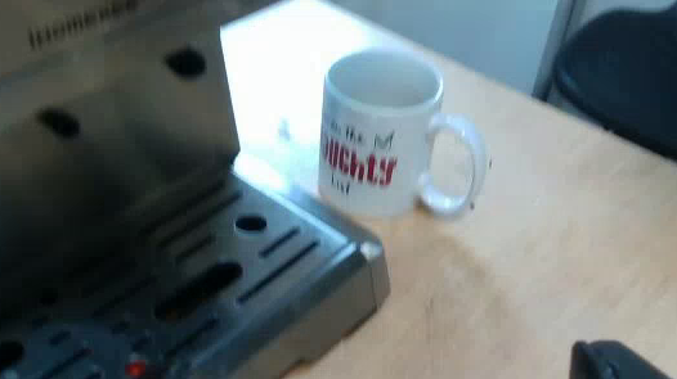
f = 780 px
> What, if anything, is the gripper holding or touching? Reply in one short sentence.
The gripper doesn't appear to be holding or touching anything in view.
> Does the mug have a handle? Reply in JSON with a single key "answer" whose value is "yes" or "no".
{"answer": "yes"}
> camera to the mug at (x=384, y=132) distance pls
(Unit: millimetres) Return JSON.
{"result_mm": 499}
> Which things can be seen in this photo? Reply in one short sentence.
A metal coffee machine, a white mug with printed lettering, a light wooden table, and part of a dark seat are in view.
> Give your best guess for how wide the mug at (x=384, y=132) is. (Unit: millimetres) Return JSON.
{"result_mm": 103}
